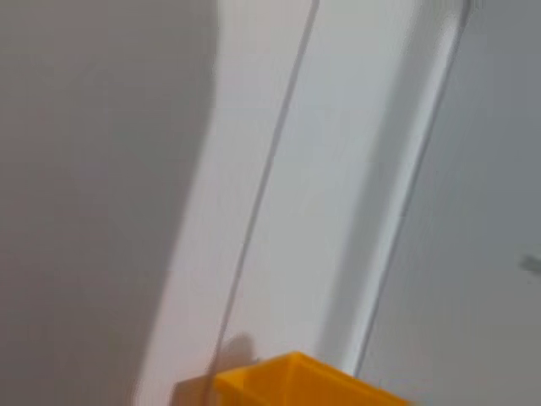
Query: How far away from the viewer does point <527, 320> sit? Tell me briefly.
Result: It's roughly 722 mm from the lens.
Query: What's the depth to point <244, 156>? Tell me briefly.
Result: Roughly 487 mm from the viewpoint.
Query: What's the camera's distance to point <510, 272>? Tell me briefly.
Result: The depth is 739 mm.
